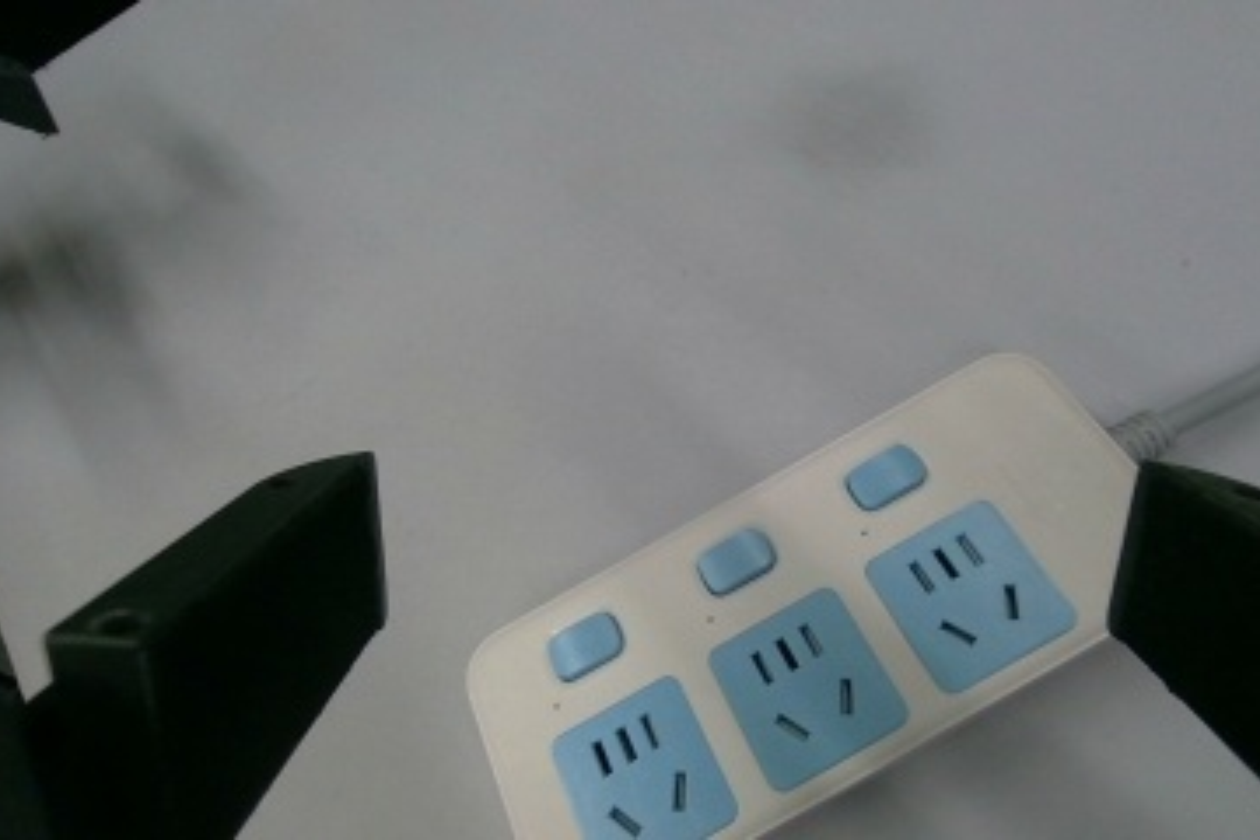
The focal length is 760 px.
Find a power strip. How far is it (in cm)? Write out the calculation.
Pixel: (883, 589)
Opposite edges: (506, 803), (1122, 456)
Size in pixels = sqrt((1122 - 506)^2 + (803 - 456)^2) = 707 px
Actual size: about 16.4 cm
Distance = focal length * actual size / size in pixels = 760 * 16.4 / 707 = 17.6 cm
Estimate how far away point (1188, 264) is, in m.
0.223
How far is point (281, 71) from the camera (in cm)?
38.4
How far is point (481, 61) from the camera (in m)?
0.348
